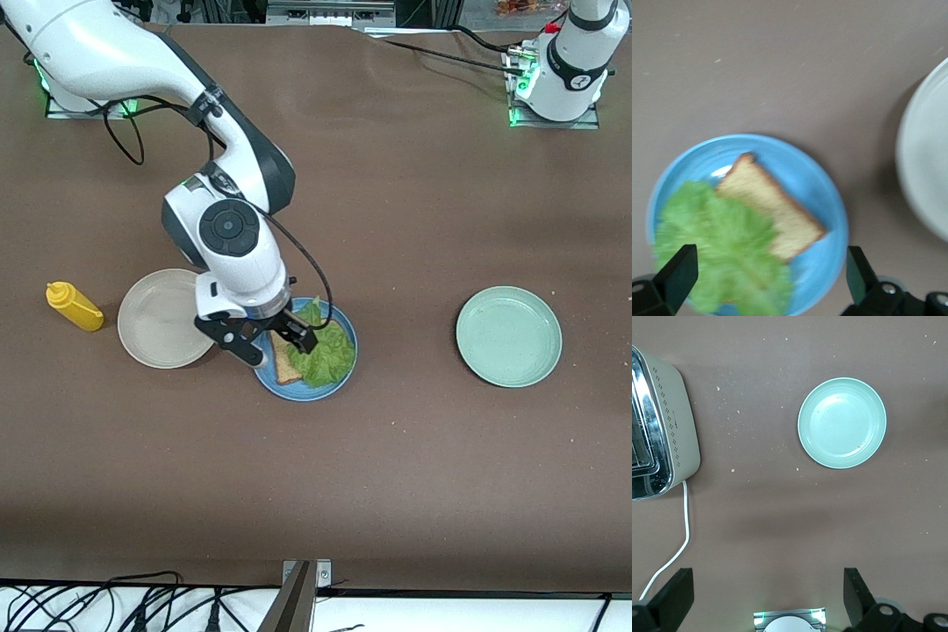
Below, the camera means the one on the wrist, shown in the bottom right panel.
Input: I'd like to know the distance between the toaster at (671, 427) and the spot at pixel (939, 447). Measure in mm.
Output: 587
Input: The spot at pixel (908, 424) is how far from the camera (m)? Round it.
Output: 0.59
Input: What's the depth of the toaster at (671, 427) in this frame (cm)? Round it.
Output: 43
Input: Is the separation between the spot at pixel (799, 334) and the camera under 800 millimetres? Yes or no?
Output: yes
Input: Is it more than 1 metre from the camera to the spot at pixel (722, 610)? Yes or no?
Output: no
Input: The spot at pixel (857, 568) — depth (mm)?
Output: 666
